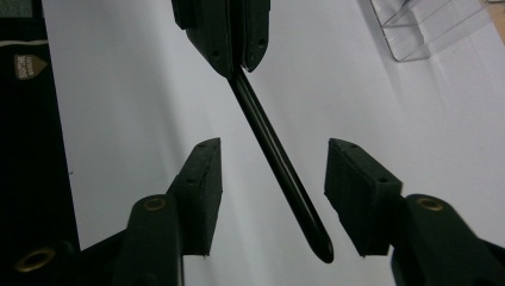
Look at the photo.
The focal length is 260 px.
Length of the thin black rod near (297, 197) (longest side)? Judging from the image, the thin black rod near (297, 197) is about 3.0 inches long.
